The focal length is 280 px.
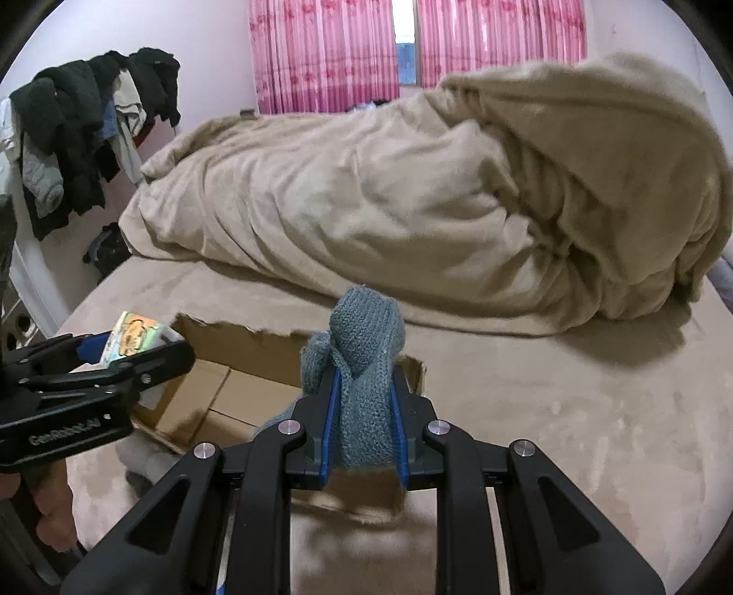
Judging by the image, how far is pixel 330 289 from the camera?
0.34 metres

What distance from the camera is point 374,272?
319 millimetres

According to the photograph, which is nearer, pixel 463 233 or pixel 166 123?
pixel 463 233

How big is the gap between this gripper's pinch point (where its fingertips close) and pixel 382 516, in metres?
0.13

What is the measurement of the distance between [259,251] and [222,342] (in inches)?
6.37

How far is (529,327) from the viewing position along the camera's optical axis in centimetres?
30.4

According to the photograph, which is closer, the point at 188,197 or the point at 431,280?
the point at 431,280

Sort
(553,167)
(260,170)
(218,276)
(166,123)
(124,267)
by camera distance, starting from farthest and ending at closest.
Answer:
1. (166,123)
2. (124,267)
3. (218,276)
4. (260,170)
5. (553,167)

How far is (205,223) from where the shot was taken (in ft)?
1.27

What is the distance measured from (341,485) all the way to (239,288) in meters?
0.32

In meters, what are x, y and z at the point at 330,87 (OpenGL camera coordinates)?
(-0.280, 1.901, -1.981)

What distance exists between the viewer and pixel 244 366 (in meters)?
0.27

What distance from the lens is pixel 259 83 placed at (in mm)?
2021

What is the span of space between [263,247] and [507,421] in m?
0.36

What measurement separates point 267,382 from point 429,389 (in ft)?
0.53

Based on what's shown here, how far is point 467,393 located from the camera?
25.6 centimetres

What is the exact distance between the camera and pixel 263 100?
6.998 ft

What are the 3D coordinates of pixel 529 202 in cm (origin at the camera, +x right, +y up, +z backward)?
(19.8, 11.6, -27.8)

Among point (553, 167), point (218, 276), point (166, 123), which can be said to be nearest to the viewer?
point (553, 167)

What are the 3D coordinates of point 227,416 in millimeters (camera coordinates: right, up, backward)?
(-132, -113, -236)

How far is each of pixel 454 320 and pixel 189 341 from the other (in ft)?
1.00

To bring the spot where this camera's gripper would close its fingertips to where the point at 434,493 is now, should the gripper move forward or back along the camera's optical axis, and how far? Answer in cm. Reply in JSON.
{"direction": "forward", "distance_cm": 5.4}

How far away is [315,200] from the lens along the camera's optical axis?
12.73 inches

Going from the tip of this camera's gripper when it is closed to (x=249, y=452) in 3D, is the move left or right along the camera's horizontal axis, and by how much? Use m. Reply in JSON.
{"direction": "left", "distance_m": 0.031}

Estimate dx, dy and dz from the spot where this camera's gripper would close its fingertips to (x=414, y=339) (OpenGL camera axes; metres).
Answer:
(0.058, -0.008, -0.184)

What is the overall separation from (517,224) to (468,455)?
279 mm
